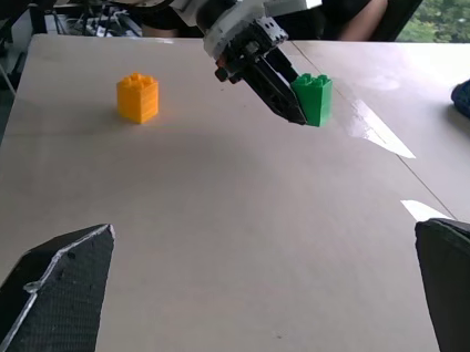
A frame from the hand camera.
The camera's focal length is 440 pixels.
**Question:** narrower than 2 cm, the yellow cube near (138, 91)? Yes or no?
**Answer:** No

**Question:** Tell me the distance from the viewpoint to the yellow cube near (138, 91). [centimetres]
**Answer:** 44.6 cm

